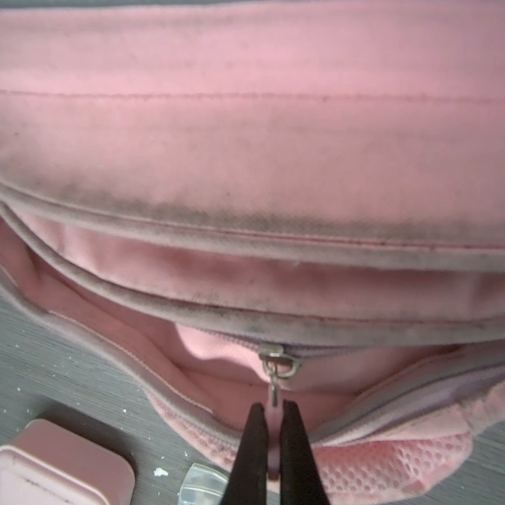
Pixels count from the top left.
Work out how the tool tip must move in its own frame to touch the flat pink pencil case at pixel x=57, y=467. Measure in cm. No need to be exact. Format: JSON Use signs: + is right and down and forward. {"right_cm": -14, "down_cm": 11, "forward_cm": 4}
